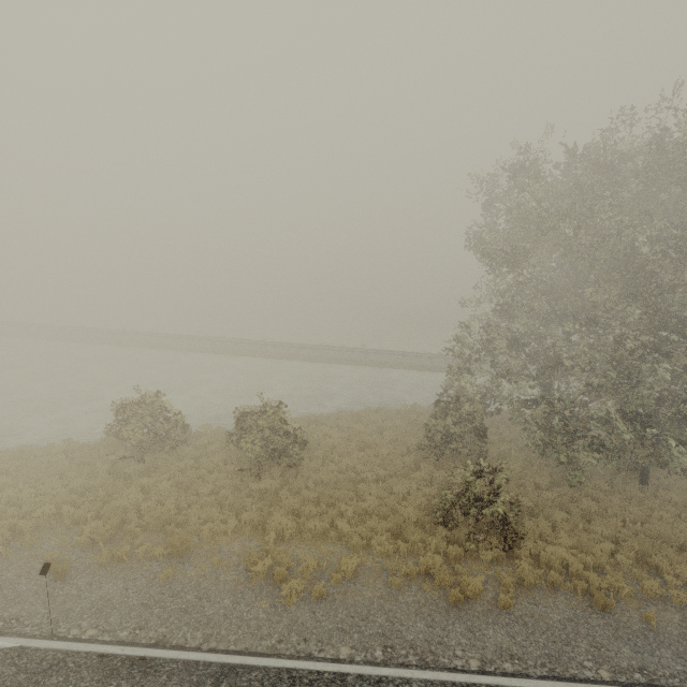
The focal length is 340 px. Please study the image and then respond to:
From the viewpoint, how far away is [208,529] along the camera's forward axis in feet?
35.9

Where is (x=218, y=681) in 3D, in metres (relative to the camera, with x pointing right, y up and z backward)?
(-2.57, -6.94, -7.06)

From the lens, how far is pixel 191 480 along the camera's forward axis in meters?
13.9

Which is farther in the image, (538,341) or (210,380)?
(210,380)

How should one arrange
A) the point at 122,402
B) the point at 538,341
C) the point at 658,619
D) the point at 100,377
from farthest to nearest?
the point at 100,377 → the point at 538,341 → the point at 122,402 → the point at 658,619

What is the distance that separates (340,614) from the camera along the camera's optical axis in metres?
8.83

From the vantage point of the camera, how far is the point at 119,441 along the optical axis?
16.5 meters

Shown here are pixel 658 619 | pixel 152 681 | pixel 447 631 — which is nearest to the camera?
pixel 152 681

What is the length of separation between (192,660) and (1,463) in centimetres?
1305

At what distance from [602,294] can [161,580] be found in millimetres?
17922

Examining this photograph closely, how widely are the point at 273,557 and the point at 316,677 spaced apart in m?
3.44

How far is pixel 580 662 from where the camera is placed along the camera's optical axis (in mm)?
8047

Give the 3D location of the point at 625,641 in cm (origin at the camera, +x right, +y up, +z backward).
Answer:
(708, -749, -863)

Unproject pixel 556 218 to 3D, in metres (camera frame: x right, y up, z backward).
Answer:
(8.00, 4.70, -12.90)

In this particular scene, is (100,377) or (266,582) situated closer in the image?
(266,582)

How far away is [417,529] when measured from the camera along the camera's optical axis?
1195 centimetres

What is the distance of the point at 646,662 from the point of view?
8.16 m

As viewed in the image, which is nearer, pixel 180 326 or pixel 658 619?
pixel 658 619

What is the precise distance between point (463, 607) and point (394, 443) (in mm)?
8923

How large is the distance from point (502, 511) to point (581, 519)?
4775 mm

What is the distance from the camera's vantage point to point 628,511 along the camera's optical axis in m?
13.9
